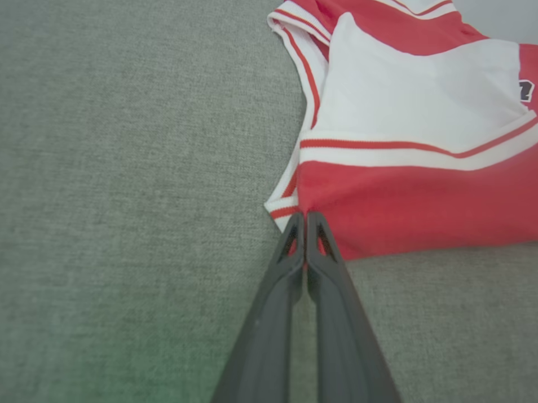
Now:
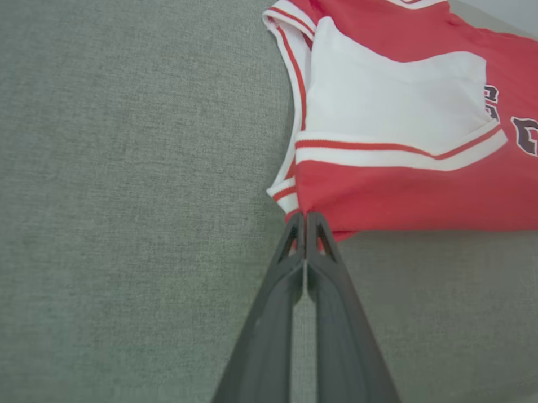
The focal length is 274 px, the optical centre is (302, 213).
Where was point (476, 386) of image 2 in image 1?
out of view
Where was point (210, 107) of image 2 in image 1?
[184, 276]
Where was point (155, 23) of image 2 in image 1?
[108, 137]
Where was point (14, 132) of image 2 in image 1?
out of view
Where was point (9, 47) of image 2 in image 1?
out of view
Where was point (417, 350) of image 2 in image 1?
out of view
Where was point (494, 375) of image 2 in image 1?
out of view
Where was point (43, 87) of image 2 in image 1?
out of view
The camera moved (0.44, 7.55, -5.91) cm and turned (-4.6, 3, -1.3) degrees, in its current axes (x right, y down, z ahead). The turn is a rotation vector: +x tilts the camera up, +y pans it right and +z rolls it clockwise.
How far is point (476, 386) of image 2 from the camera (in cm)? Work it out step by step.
Match in image 1: out of view, so can't triangulate
Estimated depth ≈ 16.4 cm
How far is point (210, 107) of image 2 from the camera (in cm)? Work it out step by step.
Match in image 1: (184, 276)
Lens distortion: small
Without the rotation = (184, 276) rotated by (4.6, -3, 1.3) degrees = (167, 252)
Disparity in y = 252 − 107 = 145 px
Pixels from centre = 252 − 213 = 39 px
Depth = (focal length × move down − pixels from centre × move ahead) ÷ disparity = (274 × 7.55 − 39 × (-5.91)) ÷ 145 = (2068.7 − (-230.49)) ÷ 145 = 2299.19 ÷ 145 = 15.9 cm
